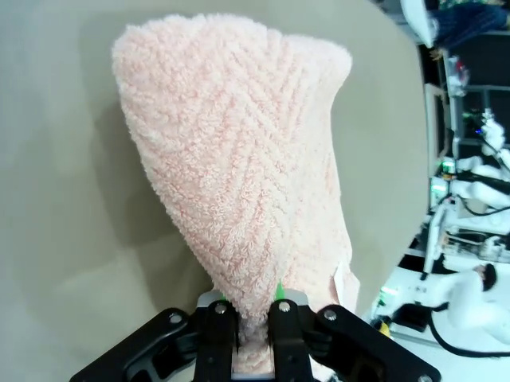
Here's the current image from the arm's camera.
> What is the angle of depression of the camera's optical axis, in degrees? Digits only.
42
